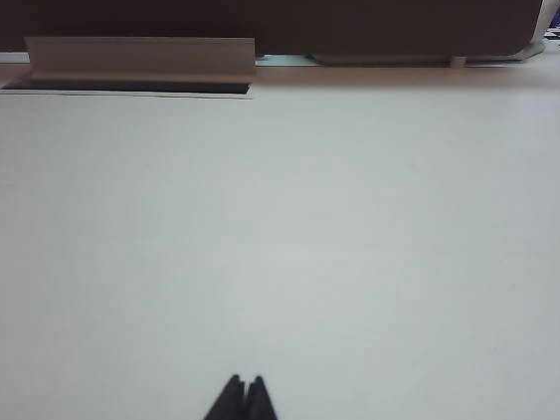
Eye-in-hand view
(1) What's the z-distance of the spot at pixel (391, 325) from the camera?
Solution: Somewhere near 280 mm.
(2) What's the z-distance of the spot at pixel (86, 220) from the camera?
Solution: Somewhere near 391 mm.
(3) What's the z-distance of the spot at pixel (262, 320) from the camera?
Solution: Somewhere near 288 mm.
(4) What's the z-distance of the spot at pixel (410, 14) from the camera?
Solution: Somewhere near 682 mm.
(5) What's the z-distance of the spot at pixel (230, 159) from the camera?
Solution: Somewhere near 480 mm.
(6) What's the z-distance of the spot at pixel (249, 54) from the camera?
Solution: Somewhere near 710 mm.
